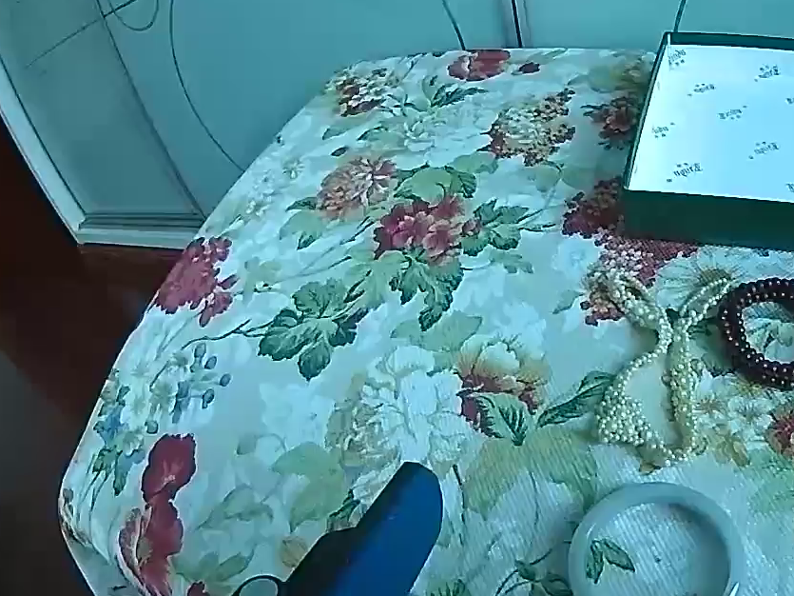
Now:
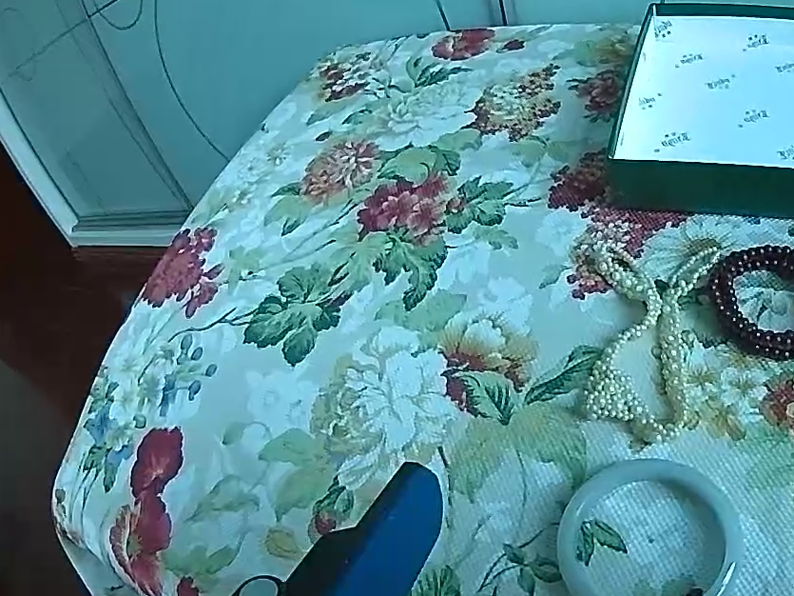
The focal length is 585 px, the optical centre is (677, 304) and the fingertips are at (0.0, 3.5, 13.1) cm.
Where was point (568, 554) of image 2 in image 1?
[578, 572]
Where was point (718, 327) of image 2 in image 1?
[726, 356]
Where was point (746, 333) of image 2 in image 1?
[753, 364]
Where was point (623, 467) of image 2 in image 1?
[632, 490]
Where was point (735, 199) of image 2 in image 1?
[744, 231]
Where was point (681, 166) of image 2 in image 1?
[693, 198]
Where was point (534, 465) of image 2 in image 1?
[546, 485]
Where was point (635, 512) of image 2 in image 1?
[642, 533]
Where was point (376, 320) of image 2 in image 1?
[391, 338]
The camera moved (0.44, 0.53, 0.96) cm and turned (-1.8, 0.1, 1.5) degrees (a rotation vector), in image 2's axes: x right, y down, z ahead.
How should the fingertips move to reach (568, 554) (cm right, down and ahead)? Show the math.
In image 1: (578, 572)
Lens distortion: noticeable, but triangulation still works here
Corrected for the turn = (578, 572) rotated by (1.8, -0.1, -1.5) degrees = (585, 553)
Shift in x = 585 - 568 = 17 px
Pixels from centre = 585 - 677 = -92 px
Depth = (focal length * move right - pixels from centre * move ahead) / shift = (585 * 0.44 - (-92) * 0.96) / 17 = (257.4 - (-88.32)) / 17 = 345.72 / 17 = 20.3 cm
Right of the camera ≈ -4.1 cm
Down from the camera ≈ 9.4 cm
From the fingertips = (right, down, depth) - fingertips = (-4.1, 9.4, 20.3) - (0.0, 3.5, 13.1) = (-4.1, 5.9, 7.2) cm
If I closed now, would that point be between the fingertips? no
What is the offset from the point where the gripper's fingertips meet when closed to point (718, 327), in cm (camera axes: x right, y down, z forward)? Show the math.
In image 1: (726, 356)
Lens distortion: small
Corrected for the turn = (726, 356) rotated by (1.8, -0.1, -1.5) degrees = (726, 336)
Shift in y = 336 - 327 = 9 px, too small to triangulate
Depth ≈ 27.4 cm
Right of the camera = (x - centre x) * depth / focal length = (718 - 677) * 27.4 / 585 = 1.9 cm
Down from the camera = (y - centre y) * depth / focal length = (327 - 304) * 27.4 / 585 = 1.1 cm
From the fingertips = (right, down, depth) - fingertips = (1.9, 1.1, 27.4) - (0.0, 3.5, 13.1) = (1.9, -2.4, 14.3) cm
If I closed now, would that point be between the fingertips? no
